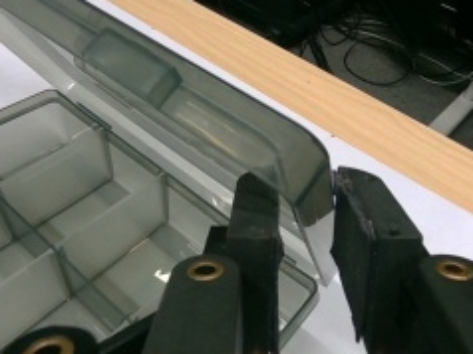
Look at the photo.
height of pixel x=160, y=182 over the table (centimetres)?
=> Its height is 3.8 centimeters.
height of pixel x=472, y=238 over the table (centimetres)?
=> Its height is 0.0 centimeters.
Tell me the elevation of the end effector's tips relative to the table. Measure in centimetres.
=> I'd estimate 12.4 centimeters.
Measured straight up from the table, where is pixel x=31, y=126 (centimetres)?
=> Its height is 2.4 centimeters.
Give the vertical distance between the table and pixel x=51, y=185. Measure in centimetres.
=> It's 2.2 centimeters up.
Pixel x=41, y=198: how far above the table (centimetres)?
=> Its height is 1.8 centimeters.
